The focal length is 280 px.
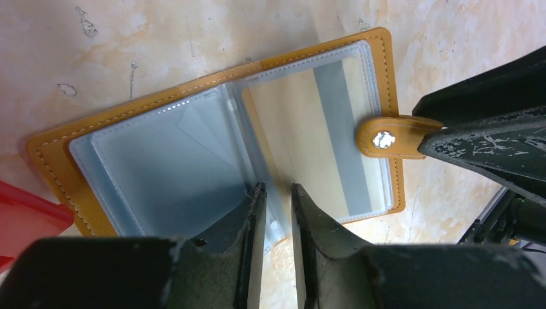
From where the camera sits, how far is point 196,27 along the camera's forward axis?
0.124 meters

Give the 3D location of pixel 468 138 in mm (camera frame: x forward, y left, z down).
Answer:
(109, -75, -6)

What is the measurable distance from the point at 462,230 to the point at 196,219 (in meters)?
0.327

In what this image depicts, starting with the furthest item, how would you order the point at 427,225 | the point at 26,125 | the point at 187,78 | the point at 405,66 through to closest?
the point at 427,225
the point at 405,66
the point at 187,78
the point at 26,125

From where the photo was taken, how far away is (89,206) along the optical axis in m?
0.108

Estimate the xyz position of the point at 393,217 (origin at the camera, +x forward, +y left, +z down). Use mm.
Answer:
(237, -99, 54)

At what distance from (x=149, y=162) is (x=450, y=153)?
5.00 inches

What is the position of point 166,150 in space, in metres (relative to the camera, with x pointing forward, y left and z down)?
(0.119, 0.048, -0.002)

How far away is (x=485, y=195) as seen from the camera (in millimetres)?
349

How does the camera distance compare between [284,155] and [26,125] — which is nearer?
[26,125]

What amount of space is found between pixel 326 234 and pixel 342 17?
143 mm

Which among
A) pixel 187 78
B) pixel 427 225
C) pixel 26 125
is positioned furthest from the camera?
pixel 427 225

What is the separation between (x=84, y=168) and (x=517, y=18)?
17.26 inches

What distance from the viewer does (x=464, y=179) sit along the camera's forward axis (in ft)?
1.006

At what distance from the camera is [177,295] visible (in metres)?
0.030

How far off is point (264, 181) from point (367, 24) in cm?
12.6

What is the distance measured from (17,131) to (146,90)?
46 mm

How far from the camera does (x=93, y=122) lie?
107 millimetres

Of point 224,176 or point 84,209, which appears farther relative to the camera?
point 224,176

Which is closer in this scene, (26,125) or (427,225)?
(26,125)

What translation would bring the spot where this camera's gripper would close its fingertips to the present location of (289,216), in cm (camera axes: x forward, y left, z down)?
(1.1, -0.7, 1.7)

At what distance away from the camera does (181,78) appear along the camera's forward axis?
12.4cm

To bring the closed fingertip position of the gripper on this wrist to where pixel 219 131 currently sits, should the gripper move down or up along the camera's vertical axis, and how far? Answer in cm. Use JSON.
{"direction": "up", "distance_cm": 3.0}

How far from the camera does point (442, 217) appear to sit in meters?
0.291

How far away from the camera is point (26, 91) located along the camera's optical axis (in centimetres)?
9.6

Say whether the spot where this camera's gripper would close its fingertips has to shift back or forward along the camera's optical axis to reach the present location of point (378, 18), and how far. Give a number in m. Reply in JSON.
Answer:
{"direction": "forward", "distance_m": 0.039}

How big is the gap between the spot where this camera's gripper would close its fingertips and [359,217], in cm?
5.4
